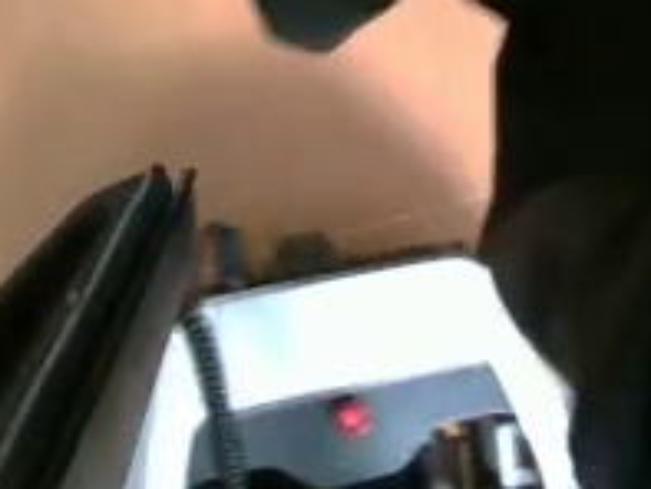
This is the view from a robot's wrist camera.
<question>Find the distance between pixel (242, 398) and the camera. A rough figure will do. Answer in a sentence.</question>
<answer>The depth is 93 centimetres.</answer>
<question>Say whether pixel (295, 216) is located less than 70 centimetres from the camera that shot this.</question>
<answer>No</answer>
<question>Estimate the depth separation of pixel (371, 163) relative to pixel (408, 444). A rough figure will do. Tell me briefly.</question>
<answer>Roughly 21 centimetres.</answer>
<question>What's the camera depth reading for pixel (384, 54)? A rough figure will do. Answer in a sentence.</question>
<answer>It's about 116 centimetres away.</answer>
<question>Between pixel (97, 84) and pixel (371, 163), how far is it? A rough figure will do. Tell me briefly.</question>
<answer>Close to 29 centimetres.</answer>
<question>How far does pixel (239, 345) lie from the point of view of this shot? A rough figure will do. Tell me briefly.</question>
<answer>Looks like 92 centimetres.</answer>
